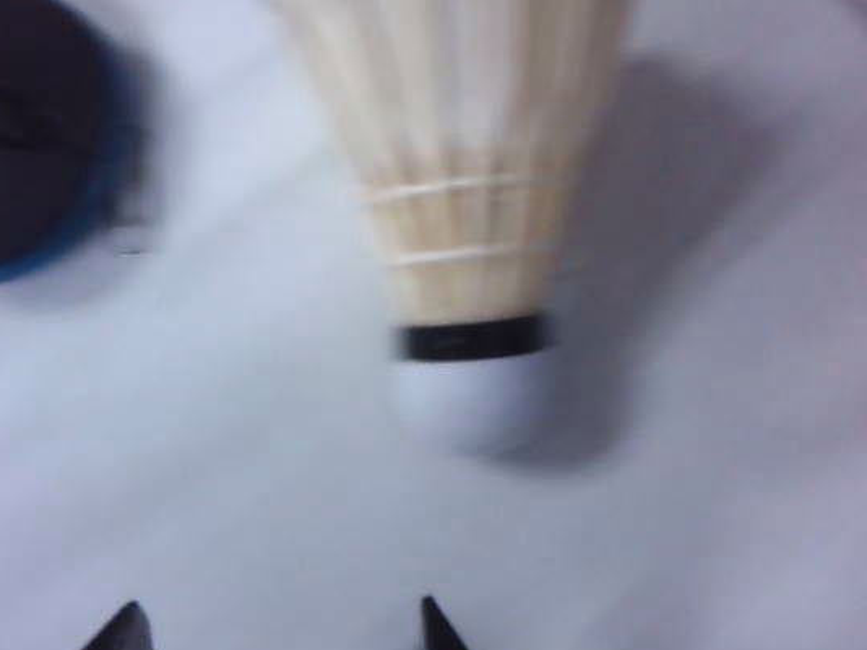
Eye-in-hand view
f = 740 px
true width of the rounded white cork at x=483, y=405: 2.5cm.
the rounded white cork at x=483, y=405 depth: 12.2cm.
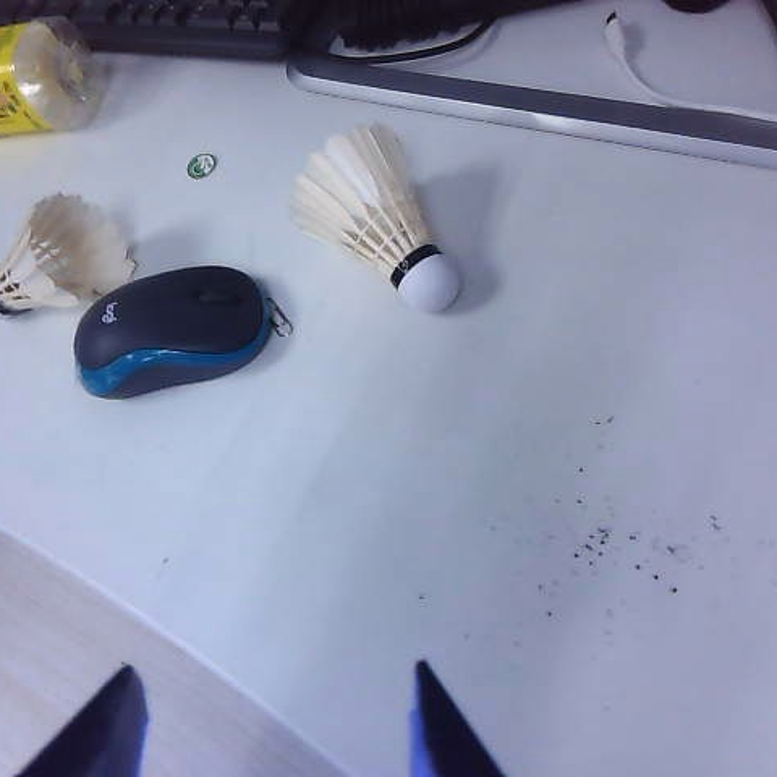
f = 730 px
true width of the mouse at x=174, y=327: 5.4cm.
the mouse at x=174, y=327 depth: 33.5cm.
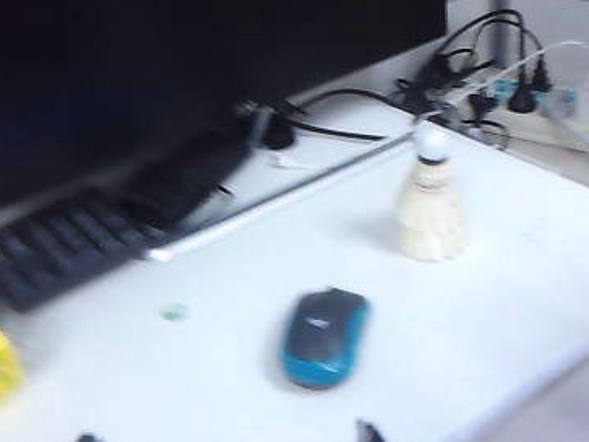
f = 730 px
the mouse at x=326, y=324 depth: 51.9cm.
